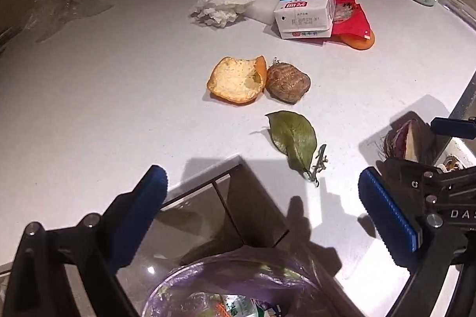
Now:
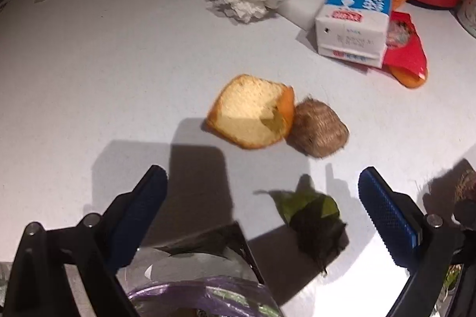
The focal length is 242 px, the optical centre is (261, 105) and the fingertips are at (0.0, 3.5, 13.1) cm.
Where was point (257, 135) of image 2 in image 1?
[244, 94]
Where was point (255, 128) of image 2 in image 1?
[242, 90]
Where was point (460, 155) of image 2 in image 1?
[417, 91]
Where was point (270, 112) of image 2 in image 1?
[251, 79]
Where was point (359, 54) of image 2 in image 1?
[311, 30]
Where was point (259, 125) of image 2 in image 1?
[245, 89]
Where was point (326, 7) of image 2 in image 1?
[281, 2]
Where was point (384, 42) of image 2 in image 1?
[328, 16]
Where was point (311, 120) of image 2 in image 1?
[279, 73]
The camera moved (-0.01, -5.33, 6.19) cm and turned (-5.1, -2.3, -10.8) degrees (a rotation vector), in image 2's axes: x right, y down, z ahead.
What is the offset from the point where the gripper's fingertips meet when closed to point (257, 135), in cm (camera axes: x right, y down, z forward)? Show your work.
In image 1: (244, 94)
Lens distortion: small
Without the rotation = (244, 94) rotated by (5.1, 2.3, 10.8) degrees = (258, 70)
Shift in y = 70 − 135 = -65 px
Pixels from centre = 70 − 105 = -35 px
Depth = (focal length × move down − pixels from centre × move ahead) ÷ shift = (242 × (-5.33) − (-35) × 6.19) ÷ (-65) = (-1289.86 − (-216.65)) ÷ (-65) = -1073.21 ÷ (-65) = 16.5 cm
Right of the camera = (x − centre x) × depth ÷ focal length = (257 − 261) × 16.5 ÷ 242 = -0.3 cm
Down from the camera = (y − centre y) × depth ÷ focal length = (135 − 105) × 16.5 ÷ 242 = 2.0 cm
Offset = (right, down, depth) − fingertips = (-0.3, 2.0, 16.5) − (0.0, 3.5, 13.1) = (-0.3, -1.5, 3.4) cm
Would the fingertips close on that exact spot? no
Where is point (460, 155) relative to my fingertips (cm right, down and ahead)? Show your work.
In image 1: (417, 91)
Lens distortion: too large to triangulate
Estimated depth ≈ 18.1 cm
Right of the camera ≈ 20.3 cm
Down from the camera ≈ 5.1 cm
Offset = (right, down, depth) − fingertips = (20.3, 5.1, 18.1) − (0.0, 3.5, 13.1) = (20.3, 1.6, 5.0) cm
Would the fingertips close on that exact spot? no
